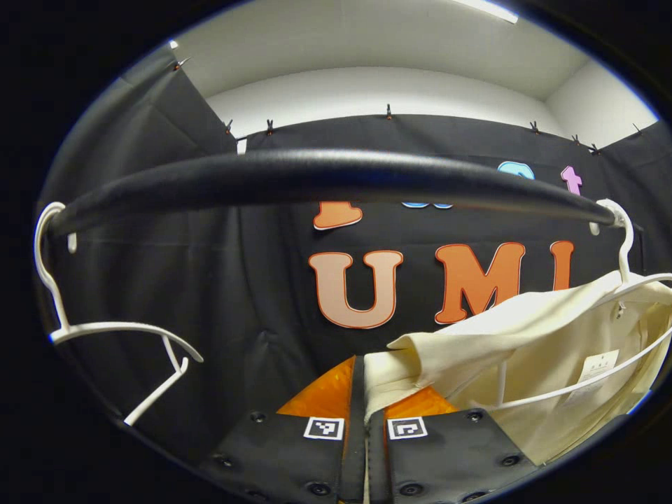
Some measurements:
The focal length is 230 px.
Query: I need to know: is pixel x=299, y=211 over 300 mm from the camera?
Result: yes
Query: What is the depth value of pixel x=369, y=397 (mm)?
Result: 80
Query: From the camera, how far is pixel x=549, y=272 (mm)?
Result: 517
